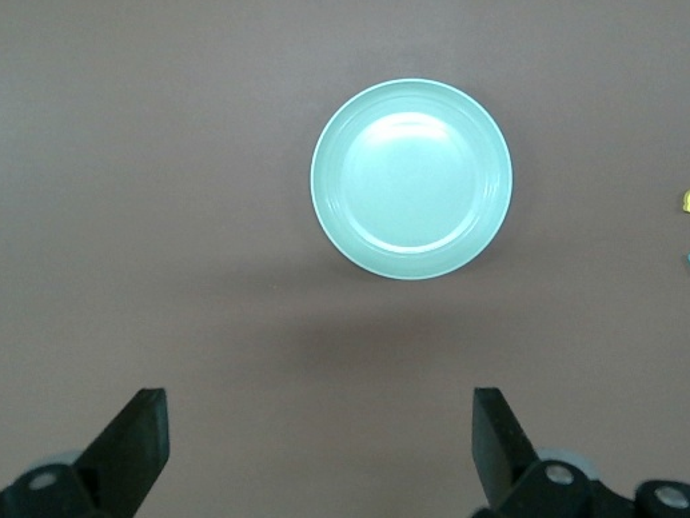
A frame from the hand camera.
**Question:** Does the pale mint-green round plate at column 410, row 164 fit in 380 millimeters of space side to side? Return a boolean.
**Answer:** True

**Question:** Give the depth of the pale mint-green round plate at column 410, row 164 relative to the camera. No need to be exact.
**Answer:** About 21 inches

